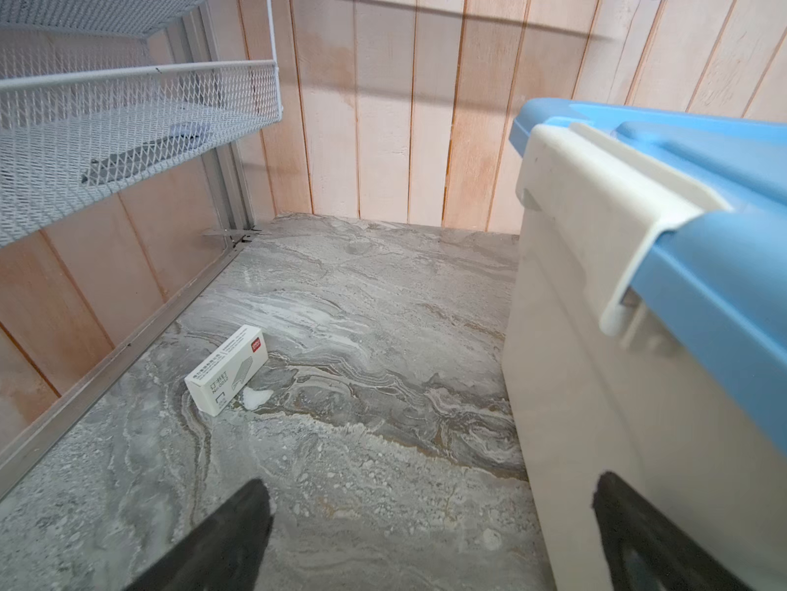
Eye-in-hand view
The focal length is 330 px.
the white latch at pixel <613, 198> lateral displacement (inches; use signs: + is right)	1.9
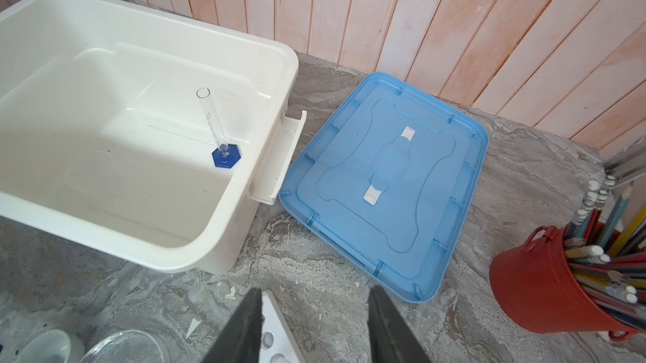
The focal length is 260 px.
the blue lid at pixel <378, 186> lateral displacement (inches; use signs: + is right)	4.0
